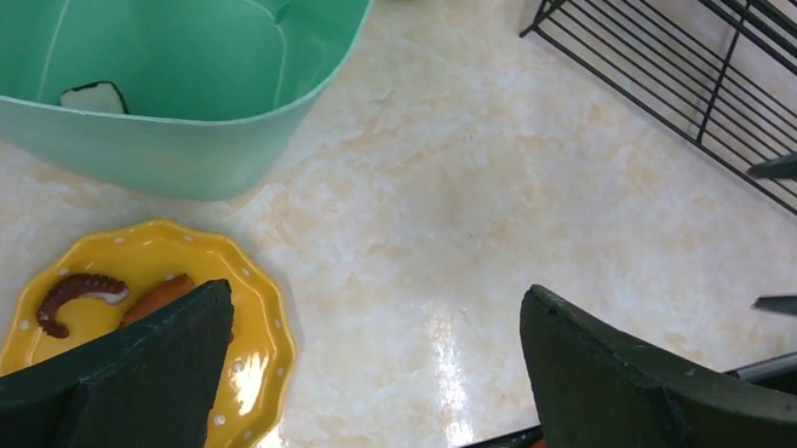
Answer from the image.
**Question:** What's the horizontal offset of the green tub @ [213, 23] from the tool tip in this view? Reply in plain English.
**Answer:** It's 0.128 m to the left.

**Question:** Where does the yellow plate @ [149, 251] sit, left or right, with respect to the gripper? Reply in plain English.
**Answer:** The yellow plate @ [149, 251]? left.

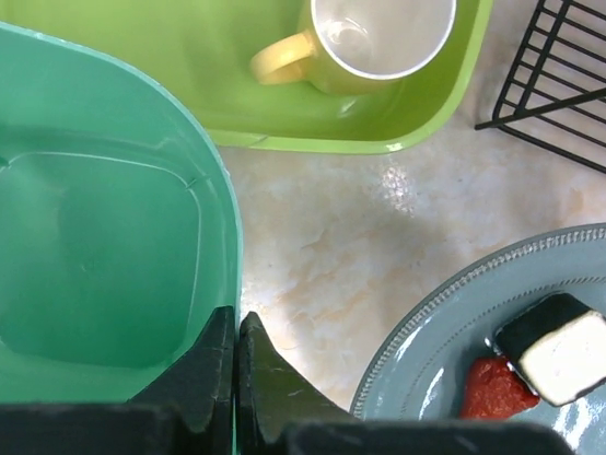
**Question:** What's the horizontal offset of the yellow cup @ [368, 41] from the tool tip in this view? Reply in plain English.
**Answer:** It's 0.081 m to the right.

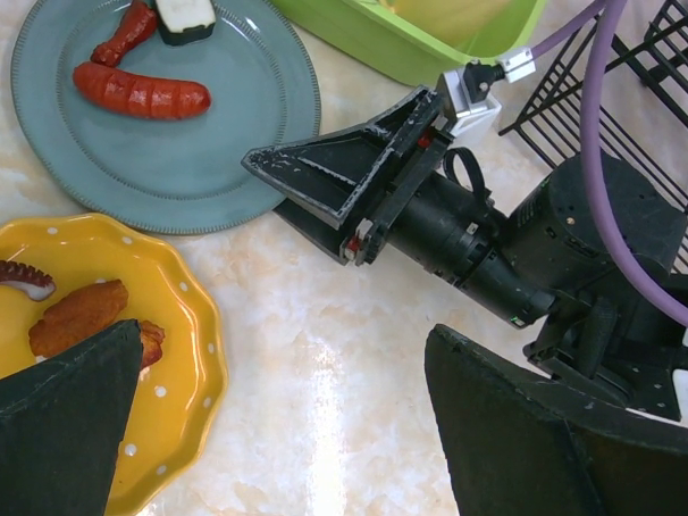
**Question:** What's the horizontal offset of the blue-grey plate @ [154, 173] from the tool tip in this view? Reply in plain English.
**Answer:** It's 0.089 m to the left.

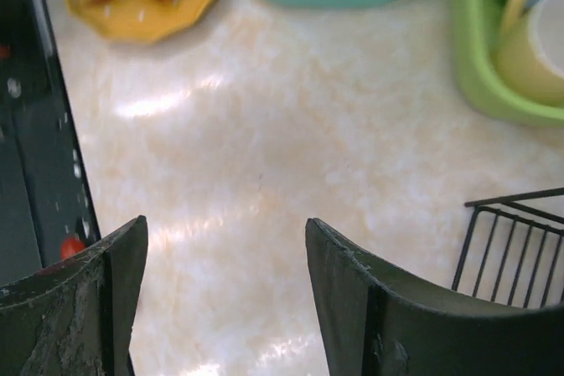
**Question:** What's the horizontal offset of the green tub @ [478, 33] from the tool tip in this view? Reply in plain English.
**Answer:** It's 0.201 m to the right.

